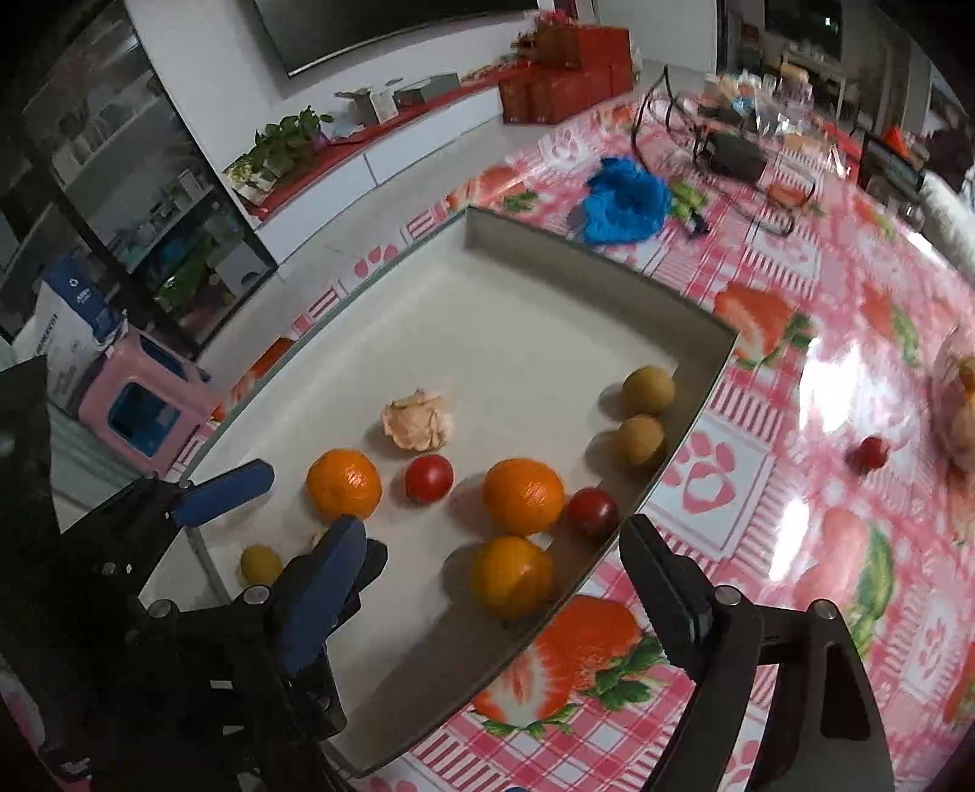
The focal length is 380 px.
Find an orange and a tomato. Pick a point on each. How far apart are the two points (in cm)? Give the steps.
Orange: pixel (512, 576), depth ≈ 13.4 cm
Tomato: pixel (592, 512), depth ≈ 15.1 cm
Difference across the image ≈ 4.0 cm
Depth difference = 15.1 − 13.4 = 1.7 cm
Total distance = √(difference across the image² + depth difference²) = √(4.0² + 1.7²) = 4.3 cm
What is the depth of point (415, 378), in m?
0.224
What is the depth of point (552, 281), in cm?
23.9
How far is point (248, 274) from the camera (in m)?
1.142
